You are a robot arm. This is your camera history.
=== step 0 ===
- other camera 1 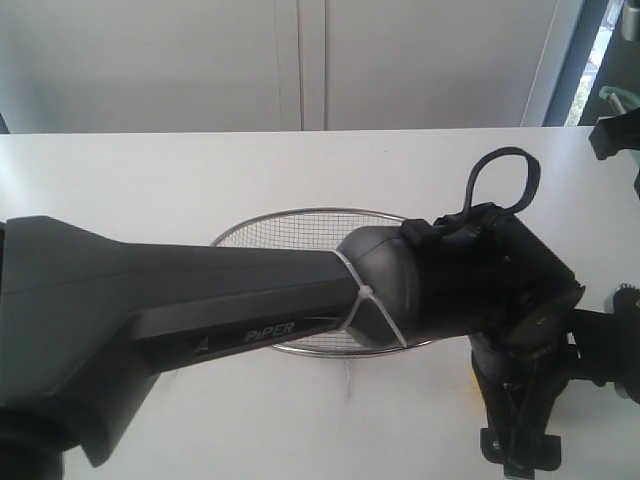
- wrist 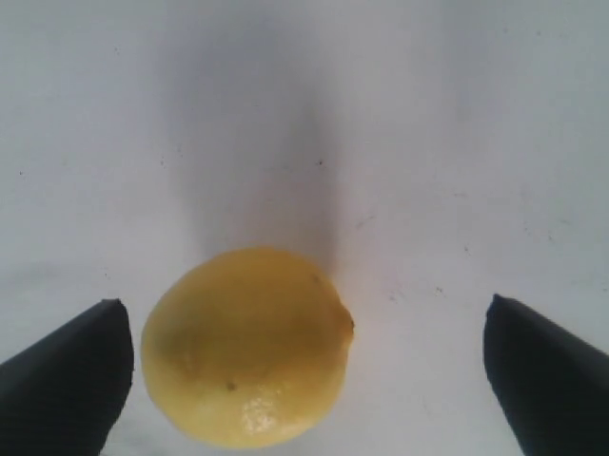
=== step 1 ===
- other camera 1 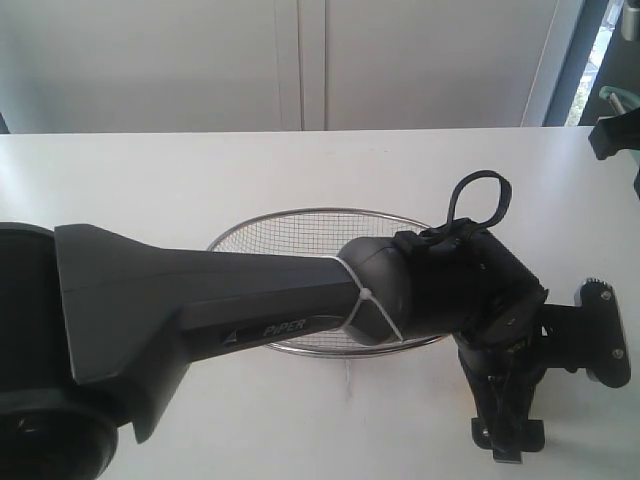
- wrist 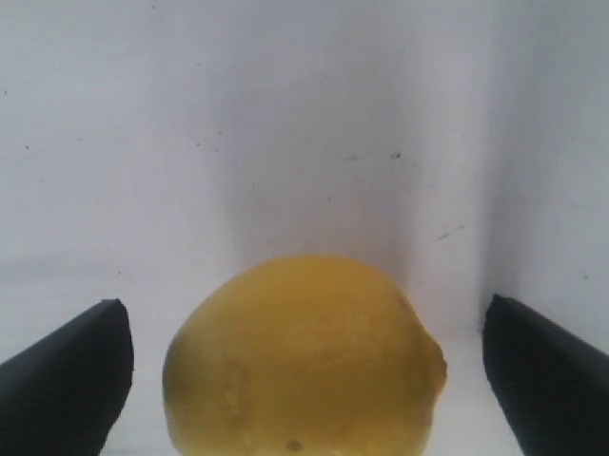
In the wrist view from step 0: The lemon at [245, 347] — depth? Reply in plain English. Roughly 121 mm from the viewpoint.
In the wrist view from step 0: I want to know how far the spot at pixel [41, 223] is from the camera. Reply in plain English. It's about 208 mm away.
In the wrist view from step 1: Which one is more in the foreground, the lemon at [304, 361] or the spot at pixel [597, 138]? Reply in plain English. The nearer one is the lemon at [304, 361].
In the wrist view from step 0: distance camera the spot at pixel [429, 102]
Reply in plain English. 157 mm from the camera.
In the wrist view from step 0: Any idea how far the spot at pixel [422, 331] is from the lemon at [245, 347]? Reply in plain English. Just about 69 mm.
